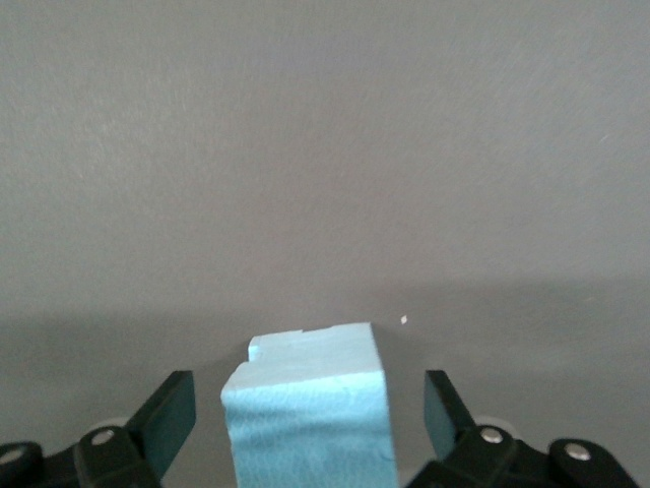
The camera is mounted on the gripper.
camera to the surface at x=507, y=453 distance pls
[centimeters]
9.7cm
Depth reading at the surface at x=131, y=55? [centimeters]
18.7cm
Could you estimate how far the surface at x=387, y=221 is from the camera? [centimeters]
19.8cm
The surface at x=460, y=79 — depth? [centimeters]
19.3cm
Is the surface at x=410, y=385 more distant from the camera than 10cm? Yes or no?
yes
